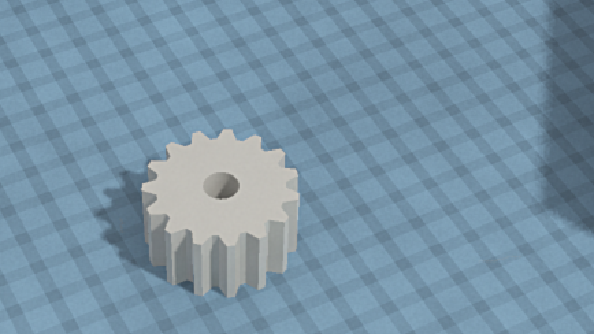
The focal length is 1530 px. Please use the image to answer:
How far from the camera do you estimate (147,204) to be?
426 mm

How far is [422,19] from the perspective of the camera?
50.7cm

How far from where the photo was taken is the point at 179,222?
0.415 meters

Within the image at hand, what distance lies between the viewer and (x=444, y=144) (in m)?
0.469

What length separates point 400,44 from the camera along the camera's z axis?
19.63 inches

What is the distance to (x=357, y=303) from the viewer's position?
1.398ft
